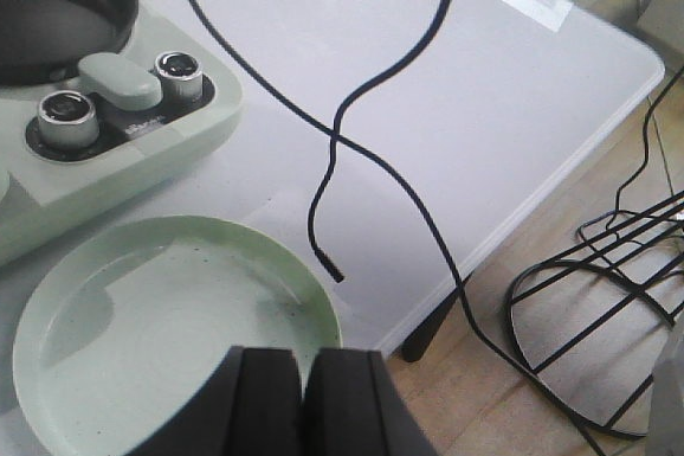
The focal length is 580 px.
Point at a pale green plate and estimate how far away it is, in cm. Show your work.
Location: (137, 314)
Edges: (17, 390), (299, 261)
Apparent size = √((299 - 17)² + (390 - 261)²) = 310 px
Physical size ≈ 18.2 cm
Depth = focal length × physical size / apparent size = 580 × 18.2 / 310 = 34.1 cm
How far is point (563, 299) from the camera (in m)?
1.469
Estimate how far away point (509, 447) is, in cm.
121.1
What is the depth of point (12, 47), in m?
0.407
